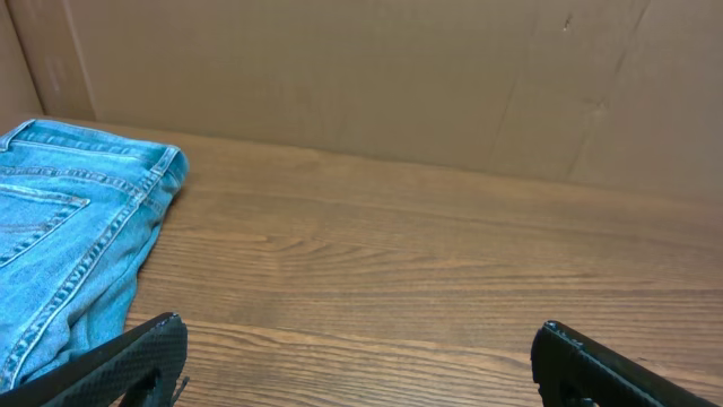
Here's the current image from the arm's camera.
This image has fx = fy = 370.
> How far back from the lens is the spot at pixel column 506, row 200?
55 cm or so.
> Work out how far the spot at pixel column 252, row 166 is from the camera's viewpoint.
I'd say 53 cm.
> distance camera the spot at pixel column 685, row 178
Approximately 63 cm.
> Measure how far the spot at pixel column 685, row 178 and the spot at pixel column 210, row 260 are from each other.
About 77 cm apart.
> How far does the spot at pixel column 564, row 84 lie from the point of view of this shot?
55 cm, roughly.
